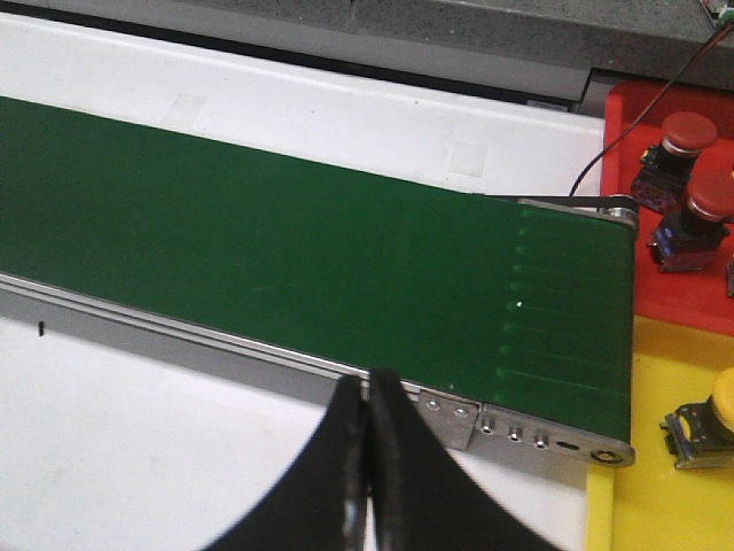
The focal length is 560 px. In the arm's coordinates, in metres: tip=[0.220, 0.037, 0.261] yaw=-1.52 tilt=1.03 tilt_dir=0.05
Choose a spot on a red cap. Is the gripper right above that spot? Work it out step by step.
Red cap: pixel (689, 131)
Where the gripper would land: below the picture
Offset right in the picture ≈ 0.231 m
Offset up in the picture ≈ 0.281 m
Picture right, in the arm's axes = (cos(yaw), sin(yaw)) = (cos(-1.52), sin(-1.52)) = (0.051, -0.999)
Picture up, in the arm's axes = (-sin(yaw), cos(yaw)) = (0.999, 0.051)
Move = offset right × picture right + offset up × picture up = 0.231 × (0.051, -0.999) + 0.281 × (0.999, 0.051) = (0.293, -0.216) m
Target = tip + move = (0.220, 0.037) + (0.293, -0.216) = (0.513, -0.179) m
Length of the move = √(0.293² + (-0.216)²) = 0.364 m
Lined up (within 0.02 m)? 0.364 ≥ 0.02, so no
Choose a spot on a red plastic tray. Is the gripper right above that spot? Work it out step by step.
Red plastic tray: pixel (692, 299)
Where the gripper would land: below the picture
Offset right in the picture ≈ 0.233 m
Offset up in the picture ≈ 0.189 m
Picture right, in the arm's axes = (cos(yaw), sin(yaw)) = (cos(-1.52), sin(-1.52)) = (0.051, -0.999)
Picture up, in the arm's axes = (-sin(yaw), cos(yaw)) = (0.999, 0.051)
Move = offset right × picture right + offset up × picture up = 0.233 × (0.051, -0.999) + 0.189 × (0.999, 0.051) = (0.201, -0.223) m
Target = tip + move = (0.220, 0.037) + (0.201, -0.223) = (0.421, -0.186) m
Length of the move = √(0.201² + (-0.223)²) = 0.300 m
Lined up (within 0.02 m)? 0.300 ≥ 0.02, so no
